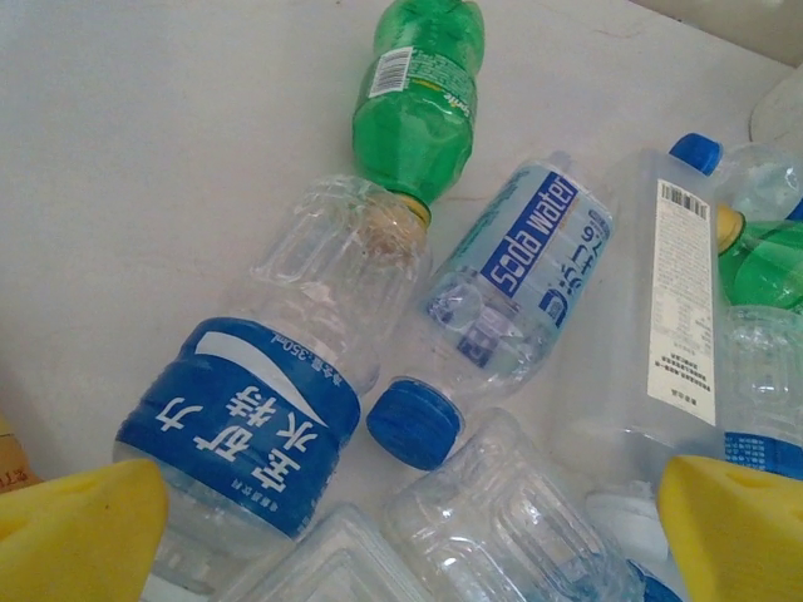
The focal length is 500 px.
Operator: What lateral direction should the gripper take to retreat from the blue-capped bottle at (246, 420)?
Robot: Right.
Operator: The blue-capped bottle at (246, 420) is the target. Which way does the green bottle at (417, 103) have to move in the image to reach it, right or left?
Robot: Left.
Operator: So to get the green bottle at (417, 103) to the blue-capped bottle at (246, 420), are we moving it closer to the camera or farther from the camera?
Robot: Closer.
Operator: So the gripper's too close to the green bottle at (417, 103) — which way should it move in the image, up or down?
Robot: Down.
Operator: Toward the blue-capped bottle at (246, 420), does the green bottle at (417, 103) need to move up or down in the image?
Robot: Down.
